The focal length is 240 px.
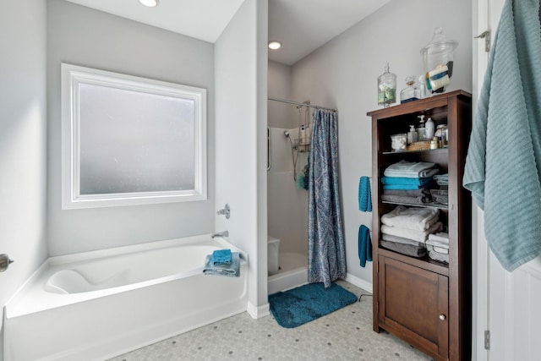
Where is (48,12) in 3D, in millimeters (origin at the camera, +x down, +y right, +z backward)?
(-1435, -1893, -2033)

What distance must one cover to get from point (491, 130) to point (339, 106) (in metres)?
1.78

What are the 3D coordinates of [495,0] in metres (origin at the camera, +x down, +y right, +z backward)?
(-0.88, 1.11, -1.17)

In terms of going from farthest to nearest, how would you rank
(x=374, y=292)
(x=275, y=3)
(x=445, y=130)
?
1. (x=275, y=3)
2. (x=374, y=292)
3. (x=445, y=130)

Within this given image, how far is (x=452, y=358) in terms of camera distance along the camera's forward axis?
1.35 metres

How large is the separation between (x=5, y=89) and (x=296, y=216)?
2.77 meters

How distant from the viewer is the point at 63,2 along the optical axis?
209cm

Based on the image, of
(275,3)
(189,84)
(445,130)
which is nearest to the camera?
(445,130)

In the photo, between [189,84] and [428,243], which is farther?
[189,84]

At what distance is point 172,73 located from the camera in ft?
8.42

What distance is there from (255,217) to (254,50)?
1.37 metres

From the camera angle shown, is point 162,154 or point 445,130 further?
point 162,154

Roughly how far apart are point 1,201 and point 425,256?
8.39 feet

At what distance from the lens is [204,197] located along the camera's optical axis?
2.73 meters

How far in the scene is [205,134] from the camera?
272 centimetres

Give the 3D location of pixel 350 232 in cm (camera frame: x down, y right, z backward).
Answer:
(55, 85, -252)

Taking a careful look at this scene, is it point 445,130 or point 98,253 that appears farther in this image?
point 98,253

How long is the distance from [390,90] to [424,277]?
1283mm

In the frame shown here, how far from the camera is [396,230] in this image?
5.45 feet

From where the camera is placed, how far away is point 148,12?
7.36 feet

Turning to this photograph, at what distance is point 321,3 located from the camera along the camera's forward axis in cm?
216

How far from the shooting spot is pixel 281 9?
89.0 inches

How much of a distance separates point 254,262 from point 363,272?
1.18 meters
